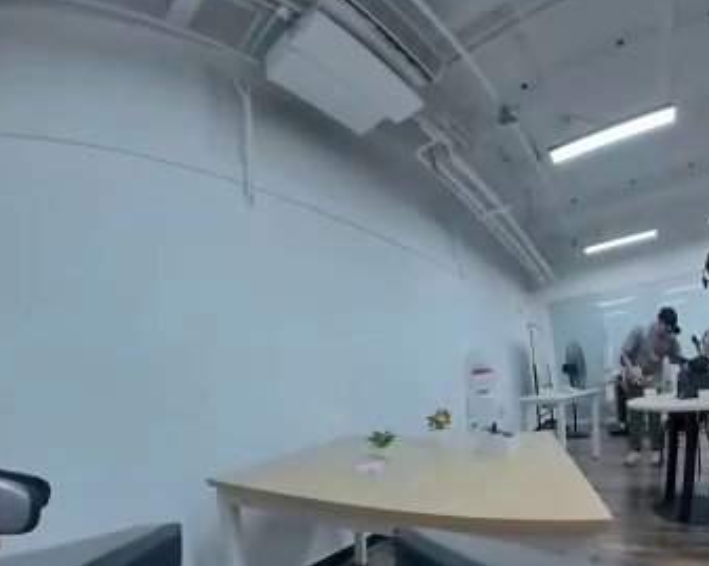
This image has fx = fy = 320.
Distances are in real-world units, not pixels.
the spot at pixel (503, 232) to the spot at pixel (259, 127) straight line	341 centimetres.
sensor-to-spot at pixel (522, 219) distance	581 centimetres.
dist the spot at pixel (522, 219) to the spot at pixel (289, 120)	491 centimetres.
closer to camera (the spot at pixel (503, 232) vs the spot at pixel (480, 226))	The spot at pixel (503, 232).
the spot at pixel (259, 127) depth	208 centimetres.
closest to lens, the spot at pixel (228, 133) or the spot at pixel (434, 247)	The spot at pixel (228, 133).
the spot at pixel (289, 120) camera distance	235 centimetres.
